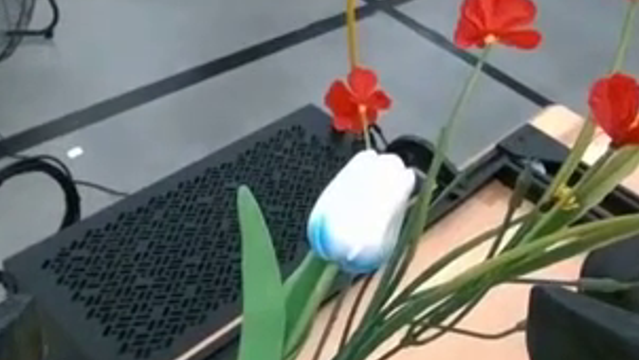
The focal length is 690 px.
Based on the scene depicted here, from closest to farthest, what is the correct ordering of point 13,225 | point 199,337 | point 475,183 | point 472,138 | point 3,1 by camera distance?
point 475,183 → point 199,337 → point 13,225 → point 3,1 → point 472,138

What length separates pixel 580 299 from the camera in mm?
104

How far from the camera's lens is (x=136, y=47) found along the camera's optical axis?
85.40 inches

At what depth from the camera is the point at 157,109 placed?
1964 mm

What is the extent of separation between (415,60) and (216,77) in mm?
731

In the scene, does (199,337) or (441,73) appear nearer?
(199,337)

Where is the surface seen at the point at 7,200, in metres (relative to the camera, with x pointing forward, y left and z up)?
(1.529, 0.737, -0.047)

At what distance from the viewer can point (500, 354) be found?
509mm

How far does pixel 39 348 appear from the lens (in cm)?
10.0

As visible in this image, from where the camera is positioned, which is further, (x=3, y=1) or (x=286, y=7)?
(x=286, y=7)

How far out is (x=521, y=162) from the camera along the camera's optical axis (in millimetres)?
658

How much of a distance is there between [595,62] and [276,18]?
1.206 meters

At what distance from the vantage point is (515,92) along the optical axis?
95.61 inches

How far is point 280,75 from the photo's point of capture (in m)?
2.223

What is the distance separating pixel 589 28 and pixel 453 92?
0.909 m

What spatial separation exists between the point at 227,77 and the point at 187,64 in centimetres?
13.6

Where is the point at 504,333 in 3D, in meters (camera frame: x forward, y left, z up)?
(0.514, -0.130, -0.110)

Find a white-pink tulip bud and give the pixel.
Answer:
[362,210]
